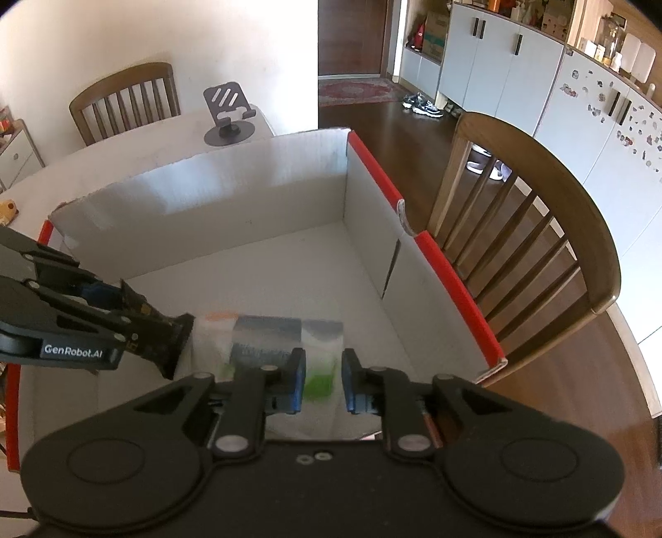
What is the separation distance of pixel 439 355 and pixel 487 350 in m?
0.047

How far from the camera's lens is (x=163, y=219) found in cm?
21.6

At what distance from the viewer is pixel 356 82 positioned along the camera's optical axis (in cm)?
170.4

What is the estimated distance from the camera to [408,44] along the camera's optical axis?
4.246 feet

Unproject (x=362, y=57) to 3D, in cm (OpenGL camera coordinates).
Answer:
(17.5, 150.2, -158.9)

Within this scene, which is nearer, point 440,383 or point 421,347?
point 440,383

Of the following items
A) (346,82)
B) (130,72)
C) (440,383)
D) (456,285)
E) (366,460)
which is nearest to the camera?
(366,460)

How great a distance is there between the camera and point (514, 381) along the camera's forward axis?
102.8 cm

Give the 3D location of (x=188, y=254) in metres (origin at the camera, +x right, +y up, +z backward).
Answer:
(-0.133, 0.031, -0.255)

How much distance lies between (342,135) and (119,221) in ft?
0.615

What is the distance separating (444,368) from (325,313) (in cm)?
10.2

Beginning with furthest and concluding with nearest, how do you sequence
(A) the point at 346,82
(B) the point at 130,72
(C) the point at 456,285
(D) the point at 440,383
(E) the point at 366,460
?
(A) the point at 346,82, (B) the point at 130,72, (C) the point at 456,285, (D) the point at 440,383, (E) the point at 366,460

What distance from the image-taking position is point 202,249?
257mm

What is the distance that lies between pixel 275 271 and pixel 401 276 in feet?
0.362

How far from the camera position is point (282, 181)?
22.8 cm

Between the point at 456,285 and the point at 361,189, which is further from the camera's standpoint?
the point at 361,189

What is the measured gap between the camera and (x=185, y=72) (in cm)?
67.6

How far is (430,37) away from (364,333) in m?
1.683

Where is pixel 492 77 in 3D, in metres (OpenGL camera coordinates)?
(0.734, 0.982, -1.047)

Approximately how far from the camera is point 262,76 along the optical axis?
782 millimetres

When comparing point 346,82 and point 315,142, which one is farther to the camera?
point 346,82

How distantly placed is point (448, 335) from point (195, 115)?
1.594ft

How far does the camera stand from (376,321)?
237mm
